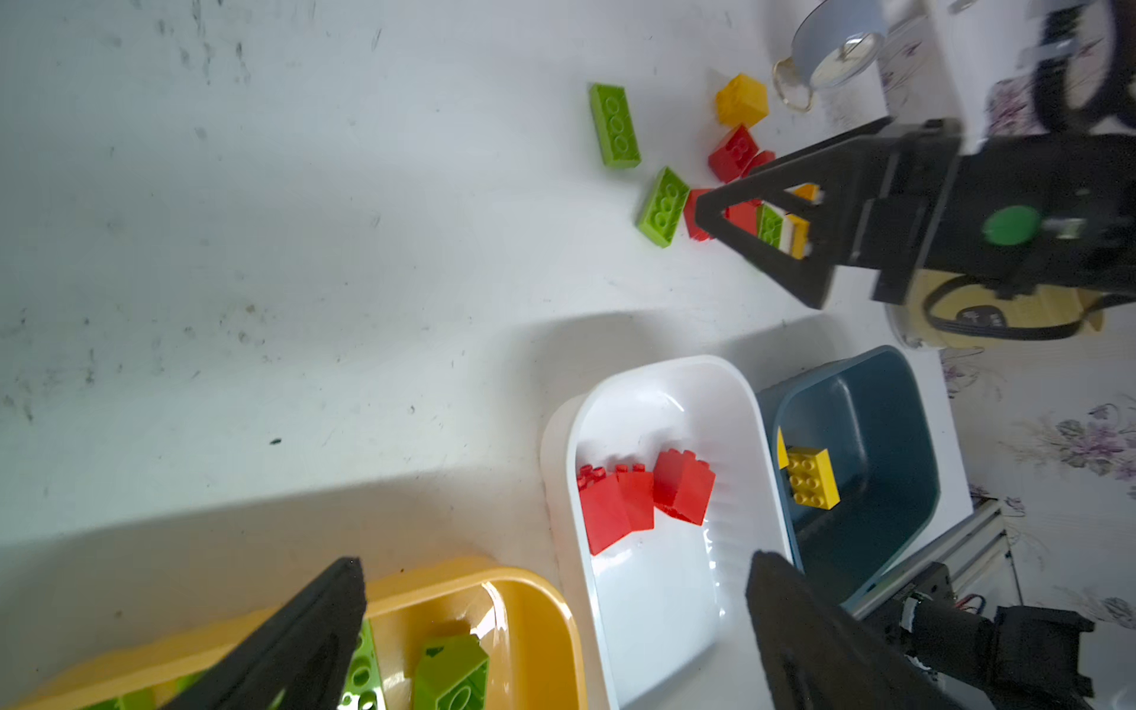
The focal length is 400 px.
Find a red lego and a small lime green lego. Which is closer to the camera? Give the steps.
Red lego: at (684, 477), depth ≈ 29.2 cm
Small lime green lego: at (609, 97), depth ≈ 34.0 cm
Depths: 29.2 < 34.0
Closer to the camera: red lego
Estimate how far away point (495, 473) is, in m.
0.262
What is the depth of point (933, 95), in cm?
63.5
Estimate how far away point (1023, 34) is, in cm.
55.2
